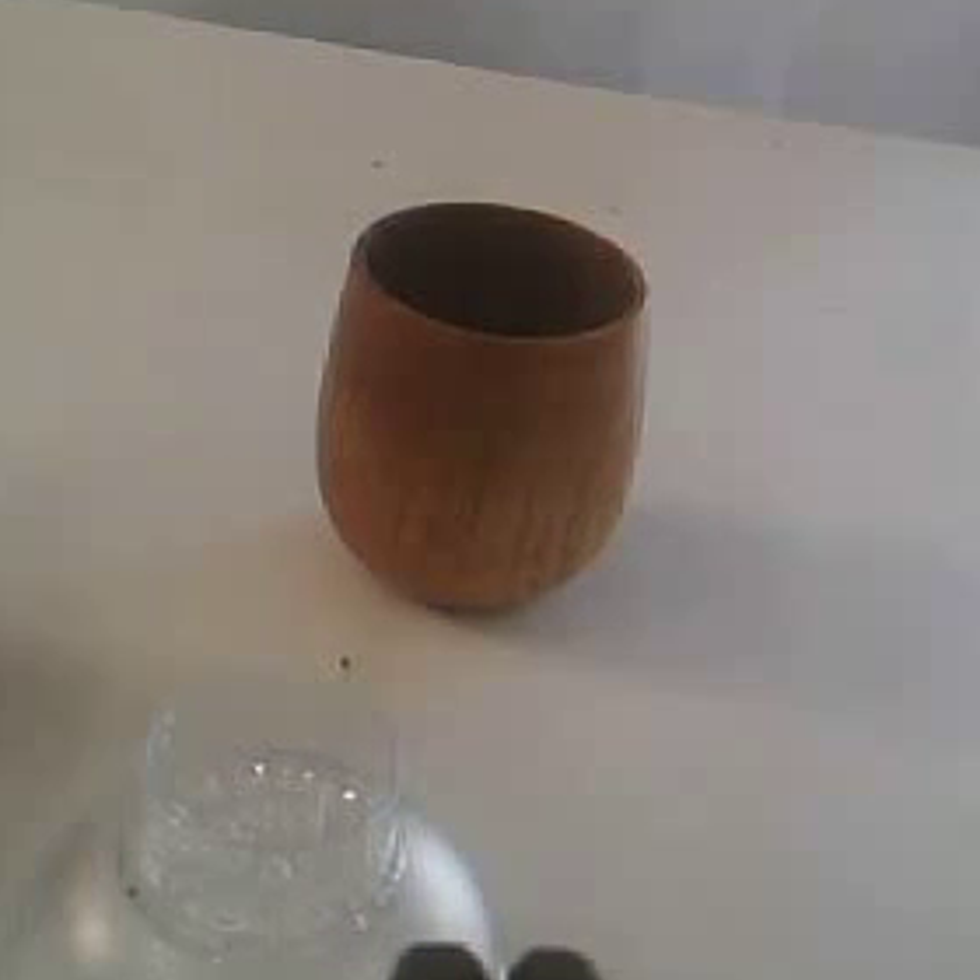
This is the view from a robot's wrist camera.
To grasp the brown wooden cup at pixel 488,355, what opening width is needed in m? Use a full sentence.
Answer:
The brown wooden cup at pixel 488,355 is approximately 0.073 m in width.
